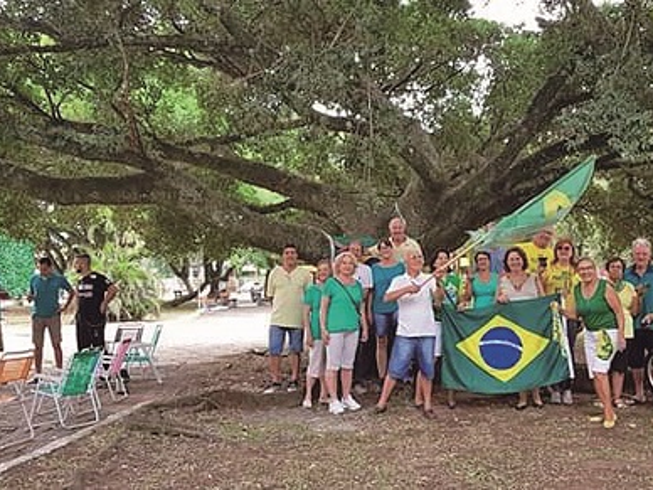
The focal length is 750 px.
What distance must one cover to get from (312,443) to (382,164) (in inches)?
265

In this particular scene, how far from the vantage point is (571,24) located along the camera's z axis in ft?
25.5

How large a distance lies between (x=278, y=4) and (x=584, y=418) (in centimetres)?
517

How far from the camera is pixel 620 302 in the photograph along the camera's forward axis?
704 centimetres

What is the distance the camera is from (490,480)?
545 cm

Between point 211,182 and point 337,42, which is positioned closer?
point 337,42

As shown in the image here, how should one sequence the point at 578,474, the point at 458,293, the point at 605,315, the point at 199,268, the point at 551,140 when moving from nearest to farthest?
the point at 578,474, the point at 605,315, the point at 458,293, the point at 551,140, the point at 199,268

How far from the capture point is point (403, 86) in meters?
9.91

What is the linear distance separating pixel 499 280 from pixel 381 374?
6.03 ft

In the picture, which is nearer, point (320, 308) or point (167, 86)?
point (320, 308)

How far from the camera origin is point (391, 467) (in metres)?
5.84

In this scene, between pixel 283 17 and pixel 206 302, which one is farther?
pixel 206 302

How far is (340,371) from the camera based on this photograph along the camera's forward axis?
27.2 feet

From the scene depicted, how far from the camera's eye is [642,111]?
22.8ft

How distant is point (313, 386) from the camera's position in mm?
8722

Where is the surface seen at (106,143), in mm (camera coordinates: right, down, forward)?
(-2665, -1228, 9237)

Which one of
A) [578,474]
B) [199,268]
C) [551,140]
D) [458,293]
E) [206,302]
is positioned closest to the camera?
[578,474]

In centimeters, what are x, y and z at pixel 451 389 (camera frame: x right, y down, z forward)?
(138, 160, 818)

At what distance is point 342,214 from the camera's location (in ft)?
35.6

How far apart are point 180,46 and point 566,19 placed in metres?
4.29

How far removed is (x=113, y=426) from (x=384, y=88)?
4.99m

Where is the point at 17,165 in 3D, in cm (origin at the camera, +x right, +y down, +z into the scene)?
(-421, -108, 1043)

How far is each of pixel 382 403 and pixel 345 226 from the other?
11.4ft
